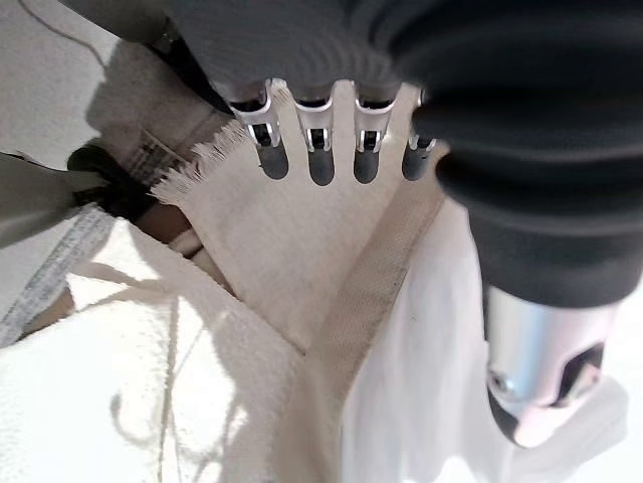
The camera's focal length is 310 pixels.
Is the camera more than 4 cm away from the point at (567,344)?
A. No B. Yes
B.

